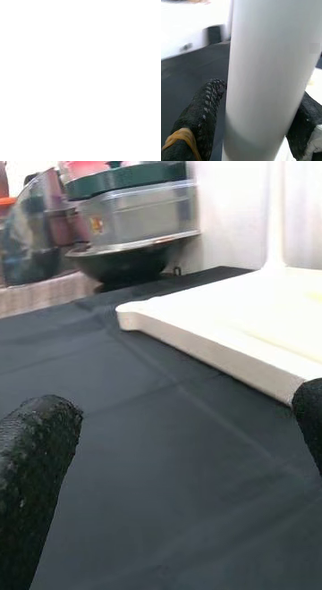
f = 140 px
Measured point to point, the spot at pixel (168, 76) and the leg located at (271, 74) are four hundred thirty-seven millimetres apart.
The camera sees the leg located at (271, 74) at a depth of fifty-three millimetres.
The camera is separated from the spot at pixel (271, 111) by fifty-seven millimetres.
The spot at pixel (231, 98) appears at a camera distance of sixty-three millimetres.
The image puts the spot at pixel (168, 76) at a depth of four hundred eighteen millimetres.
